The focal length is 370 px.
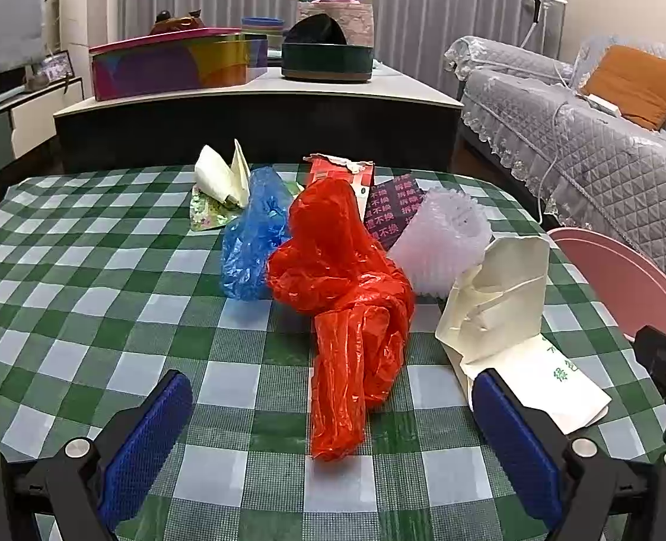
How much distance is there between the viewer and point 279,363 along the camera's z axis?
20.6cm

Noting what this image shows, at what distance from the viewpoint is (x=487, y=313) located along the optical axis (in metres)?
0.19

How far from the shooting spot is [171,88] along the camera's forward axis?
422 mm

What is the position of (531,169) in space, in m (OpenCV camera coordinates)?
(0.650, -0.329, 1.038)

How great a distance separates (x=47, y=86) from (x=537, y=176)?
81.18 inches

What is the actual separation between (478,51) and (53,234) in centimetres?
184.4

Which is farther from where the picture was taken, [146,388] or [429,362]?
[429,362]

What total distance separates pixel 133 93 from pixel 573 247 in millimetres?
678

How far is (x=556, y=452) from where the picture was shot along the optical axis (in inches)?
2.38

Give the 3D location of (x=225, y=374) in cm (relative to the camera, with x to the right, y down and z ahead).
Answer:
(-6.2, 5.9, 19.6)

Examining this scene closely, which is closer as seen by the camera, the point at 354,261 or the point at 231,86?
the point at 354,261

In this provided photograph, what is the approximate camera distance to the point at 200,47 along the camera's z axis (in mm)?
391

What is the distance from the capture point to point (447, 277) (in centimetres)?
21.4

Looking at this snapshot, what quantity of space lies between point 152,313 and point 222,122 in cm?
29.2

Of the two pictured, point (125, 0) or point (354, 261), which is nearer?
point (354, 261)

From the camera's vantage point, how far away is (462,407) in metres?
0.18

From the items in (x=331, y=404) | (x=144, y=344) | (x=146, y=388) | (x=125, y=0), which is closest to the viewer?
(x=331, y=404)

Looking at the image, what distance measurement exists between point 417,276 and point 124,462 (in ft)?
0.66

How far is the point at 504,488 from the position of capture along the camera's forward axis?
0.14 m

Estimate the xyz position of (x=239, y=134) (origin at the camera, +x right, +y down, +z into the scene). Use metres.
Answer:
(-0.120, -0.174, 0.433)

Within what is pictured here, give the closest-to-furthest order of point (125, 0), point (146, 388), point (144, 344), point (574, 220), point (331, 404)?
point (331, 404) < point (146, 388) < point (144, 344) < point (574, 220) < point (125, 0)

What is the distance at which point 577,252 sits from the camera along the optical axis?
1.508 ft

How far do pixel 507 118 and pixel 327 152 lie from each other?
41.85 inches
